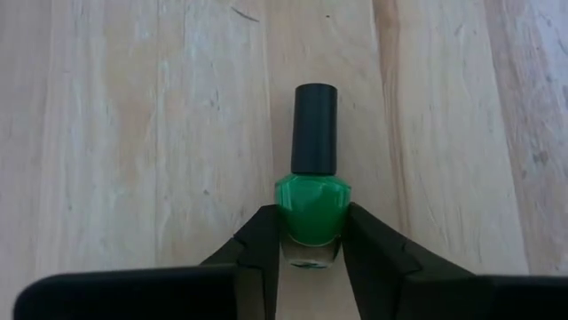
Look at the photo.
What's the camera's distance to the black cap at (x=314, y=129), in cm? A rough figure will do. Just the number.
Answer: 9
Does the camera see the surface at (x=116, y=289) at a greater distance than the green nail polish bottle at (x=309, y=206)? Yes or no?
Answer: No.
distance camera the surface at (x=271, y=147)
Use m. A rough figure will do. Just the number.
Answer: 0.09
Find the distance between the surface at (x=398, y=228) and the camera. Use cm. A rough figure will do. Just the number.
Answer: 9
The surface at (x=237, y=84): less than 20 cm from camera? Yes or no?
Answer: Yes.
